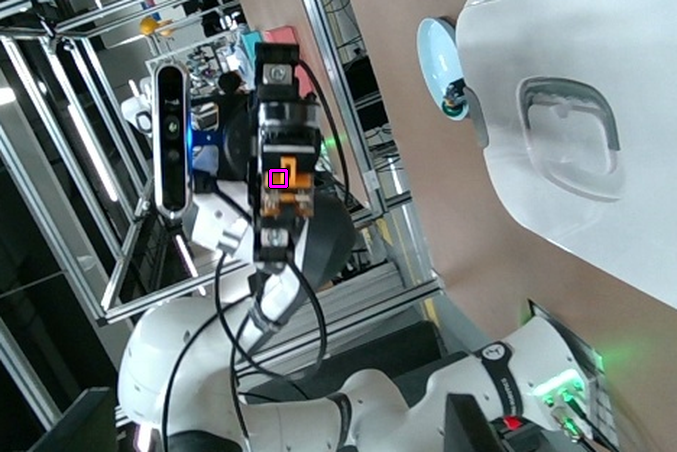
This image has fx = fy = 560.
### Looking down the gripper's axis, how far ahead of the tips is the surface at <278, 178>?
8.9 inches

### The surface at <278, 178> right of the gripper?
No

